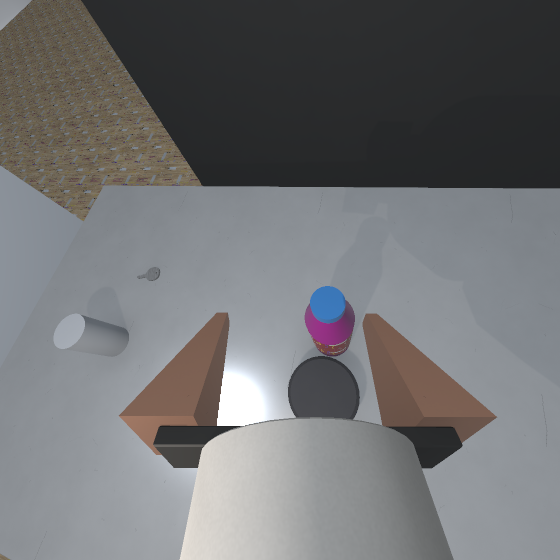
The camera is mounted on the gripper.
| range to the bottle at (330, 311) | 0.214 m. |
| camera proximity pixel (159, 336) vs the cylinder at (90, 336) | The cylinder at (90, 336). |
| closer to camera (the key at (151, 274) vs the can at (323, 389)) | The can. |
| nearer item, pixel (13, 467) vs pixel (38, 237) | Pixel (13, 467). |
